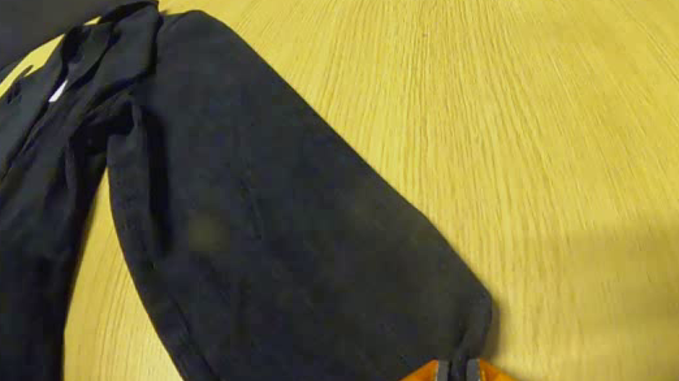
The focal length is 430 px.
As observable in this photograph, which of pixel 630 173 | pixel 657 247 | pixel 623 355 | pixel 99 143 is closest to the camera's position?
pixel 623 355

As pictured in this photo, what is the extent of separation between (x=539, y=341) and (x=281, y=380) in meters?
0.108

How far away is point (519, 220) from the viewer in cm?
18.7

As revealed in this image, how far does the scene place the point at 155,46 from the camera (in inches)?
15.62

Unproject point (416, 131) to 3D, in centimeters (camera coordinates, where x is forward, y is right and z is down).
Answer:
(24.3, 4.4, -3.9)

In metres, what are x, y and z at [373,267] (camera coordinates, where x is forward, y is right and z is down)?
(0.183, 0.015, 0.037)

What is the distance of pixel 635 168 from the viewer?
0.623 ft

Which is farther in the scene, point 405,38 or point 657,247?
point 405,38

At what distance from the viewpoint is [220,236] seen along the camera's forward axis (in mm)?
215

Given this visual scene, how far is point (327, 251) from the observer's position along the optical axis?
0.195 m

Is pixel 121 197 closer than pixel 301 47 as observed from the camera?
Yes

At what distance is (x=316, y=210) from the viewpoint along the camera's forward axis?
212mm

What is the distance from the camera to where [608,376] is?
12.8cm

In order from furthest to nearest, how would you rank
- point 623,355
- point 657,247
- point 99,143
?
point 99,143 > point 657,247 > point 623,355

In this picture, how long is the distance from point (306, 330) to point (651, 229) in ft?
0.559

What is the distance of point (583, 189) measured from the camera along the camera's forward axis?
0.623 feet

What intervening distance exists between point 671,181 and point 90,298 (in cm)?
34.3

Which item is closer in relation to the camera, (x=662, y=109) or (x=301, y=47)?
(x=662, y=109)

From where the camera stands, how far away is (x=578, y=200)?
7.32 inches

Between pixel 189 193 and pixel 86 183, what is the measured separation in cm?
11.8

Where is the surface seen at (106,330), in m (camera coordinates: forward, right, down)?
(0.201, -0.137, 0.080)

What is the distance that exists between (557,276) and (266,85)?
238mm

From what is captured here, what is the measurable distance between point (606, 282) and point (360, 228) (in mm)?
116
